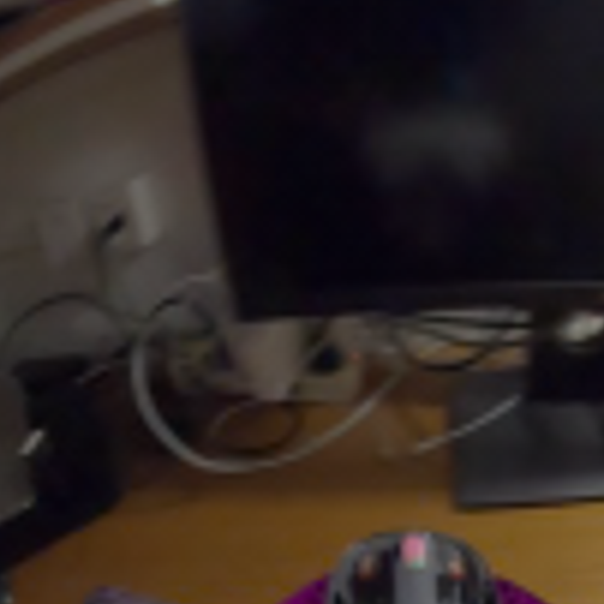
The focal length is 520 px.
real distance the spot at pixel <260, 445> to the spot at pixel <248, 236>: 0.261 m
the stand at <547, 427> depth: 0.448 m
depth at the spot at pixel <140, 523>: 0.466 m
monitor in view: Yes
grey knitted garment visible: No
